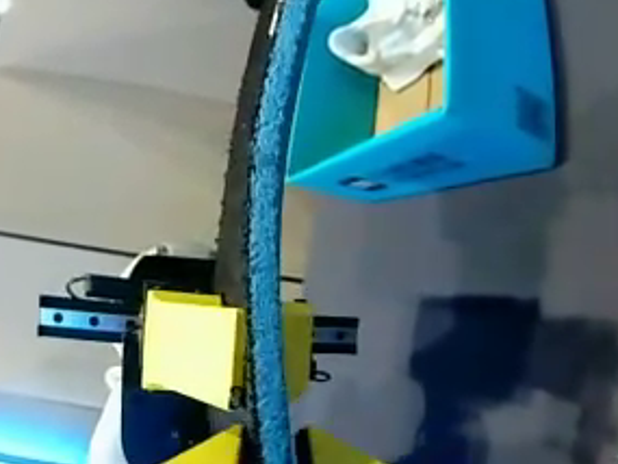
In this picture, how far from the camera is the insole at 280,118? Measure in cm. 8.1cm.
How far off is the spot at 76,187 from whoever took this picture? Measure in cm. 146.5cm.
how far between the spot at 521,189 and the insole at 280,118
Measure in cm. 40.6cm.
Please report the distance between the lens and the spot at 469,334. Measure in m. 0.455m.
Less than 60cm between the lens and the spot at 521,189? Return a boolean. True
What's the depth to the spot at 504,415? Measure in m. 0.383m.
